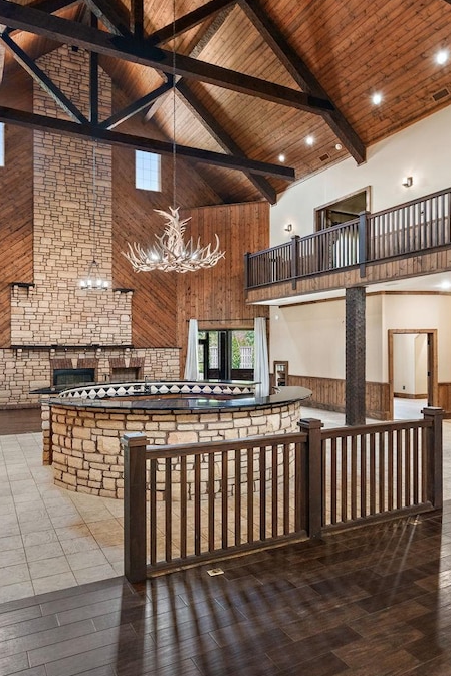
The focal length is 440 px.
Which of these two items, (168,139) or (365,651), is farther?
(168,139)

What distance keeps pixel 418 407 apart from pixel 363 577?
8.96 m

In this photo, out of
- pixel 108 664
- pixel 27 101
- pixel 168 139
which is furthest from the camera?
pixel 168 139

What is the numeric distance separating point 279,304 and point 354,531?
939 cm

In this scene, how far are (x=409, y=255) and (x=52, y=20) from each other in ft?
21.0

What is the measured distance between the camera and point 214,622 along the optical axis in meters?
2.27

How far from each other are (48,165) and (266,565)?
10.8 m

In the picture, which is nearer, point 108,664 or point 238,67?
point 108,664

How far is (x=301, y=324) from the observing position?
1189 centimetres

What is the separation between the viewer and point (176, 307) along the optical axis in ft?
40.7

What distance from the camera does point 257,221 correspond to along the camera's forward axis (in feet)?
41.1

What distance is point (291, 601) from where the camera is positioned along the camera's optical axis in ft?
8.17

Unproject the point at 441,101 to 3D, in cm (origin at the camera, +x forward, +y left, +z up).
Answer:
(787, -360, 397)

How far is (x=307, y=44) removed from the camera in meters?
8.35

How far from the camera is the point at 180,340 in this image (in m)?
12.4

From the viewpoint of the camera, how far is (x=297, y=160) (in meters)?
11.0

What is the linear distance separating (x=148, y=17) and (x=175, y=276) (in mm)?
5915

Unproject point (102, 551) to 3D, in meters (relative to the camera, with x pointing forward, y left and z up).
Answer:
(3.12, 0.89, -1.54)

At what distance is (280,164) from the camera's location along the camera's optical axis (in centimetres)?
1145

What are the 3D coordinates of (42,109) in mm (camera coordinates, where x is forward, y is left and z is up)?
(10671, 4497, 5584)

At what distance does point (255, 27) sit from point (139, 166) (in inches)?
184

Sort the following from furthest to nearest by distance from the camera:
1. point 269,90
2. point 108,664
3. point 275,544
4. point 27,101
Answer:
1. point 27,101
2. point 269,90
3. point 275,544
4. point 108,664

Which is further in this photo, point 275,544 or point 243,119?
point 243,119
